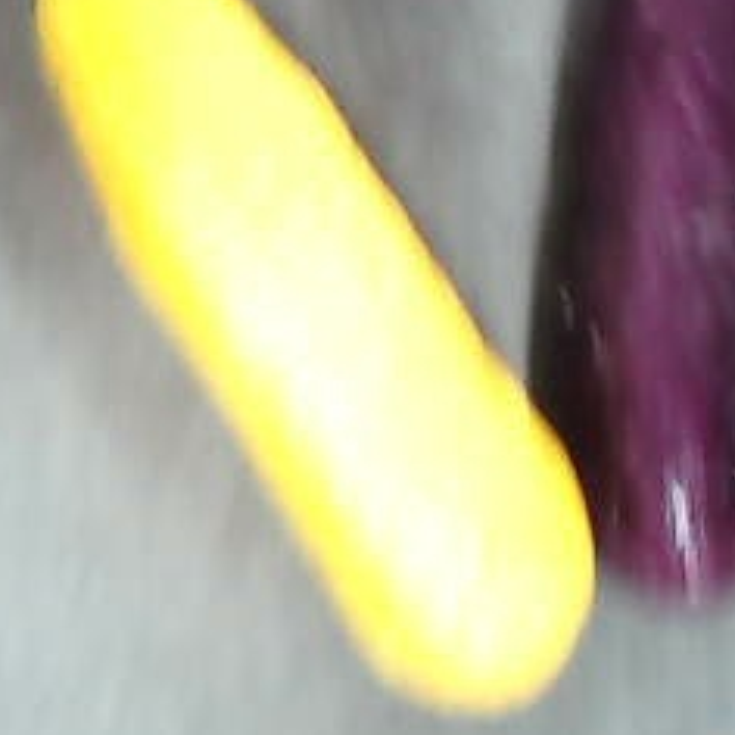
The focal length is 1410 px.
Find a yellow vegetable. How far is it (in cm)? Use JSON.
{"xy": [409, 462], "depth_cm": 22.2}
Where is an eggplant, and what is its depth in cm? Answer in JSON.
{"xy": [671, 400], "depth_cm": 24.1}
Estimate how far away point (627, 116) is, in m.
0.25
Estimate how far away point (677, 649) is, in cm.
28.3
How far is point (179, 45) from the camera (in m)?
0.21
